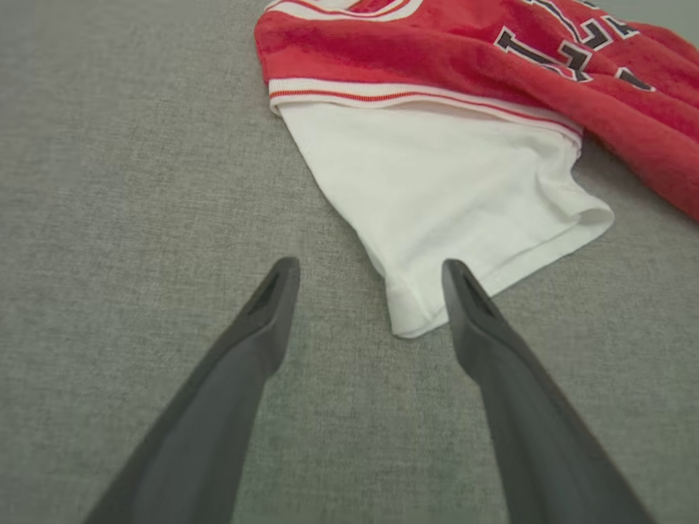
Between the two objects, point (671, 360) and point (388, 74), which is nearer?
point (671, 360)

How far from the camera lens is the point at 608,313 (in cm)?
14.6

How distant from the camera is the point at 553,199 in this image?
161mm

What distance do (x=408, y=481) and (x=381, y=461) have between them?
1.1 cm

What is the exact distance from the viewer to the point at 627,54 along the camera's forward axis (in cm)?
21.8

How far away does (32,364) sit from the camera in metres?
0.110

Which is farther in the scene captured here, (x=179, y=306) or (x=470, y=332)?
(x=179, y=306)

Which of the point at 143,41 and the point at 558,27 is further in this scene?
the point at 558,27

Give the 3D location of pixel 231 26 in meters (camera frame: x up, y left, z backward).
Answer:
(0.137, 0.069, -0.201)

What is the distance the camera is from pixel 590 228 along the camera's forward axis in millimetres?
162

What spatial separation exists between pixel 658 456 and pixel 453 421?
83 mm

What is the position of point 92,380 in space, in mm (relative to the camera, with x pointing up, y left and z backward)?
(-37, 80, -111)

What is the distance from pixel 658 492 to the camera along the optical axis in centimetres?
12.3

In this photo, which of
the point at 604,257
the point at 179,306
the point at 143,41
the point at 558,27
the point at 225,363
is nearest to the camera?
the point at 225,363

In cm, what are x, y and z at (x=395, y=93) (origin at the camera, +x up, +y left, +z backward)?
(8.6, -2.3, -17.6)

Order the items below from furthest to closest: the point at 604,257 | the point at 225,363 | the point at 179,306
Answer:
the point at 604,257 > the point at 179,306 > the point at 225,363

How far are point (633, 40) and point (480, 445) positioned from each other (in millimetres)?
270

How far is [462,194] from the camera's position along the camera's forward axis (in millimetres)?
154

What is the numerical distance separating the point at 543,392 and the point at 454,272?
3.8 centimetres

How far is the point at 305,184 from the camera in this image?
15.1 centimetres

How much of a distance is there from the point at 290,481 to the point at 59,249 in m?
0.112

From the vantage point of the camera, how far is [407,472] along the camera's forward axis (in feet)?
0.377

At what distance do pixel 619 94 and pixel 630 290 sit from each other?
119mm
